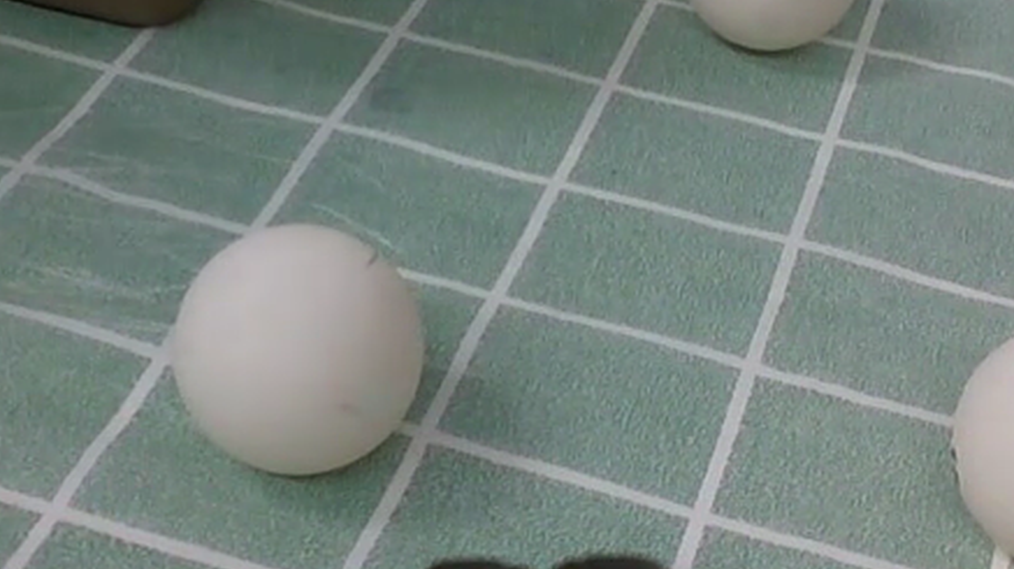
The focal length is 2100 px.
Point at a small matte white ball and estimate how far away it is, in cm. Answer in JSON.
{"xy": [302, 312], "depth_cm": 32.6}
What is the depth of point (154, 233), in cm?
39.5
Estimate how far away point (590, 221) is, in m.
0.41
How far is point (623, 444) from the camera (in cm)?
35.8
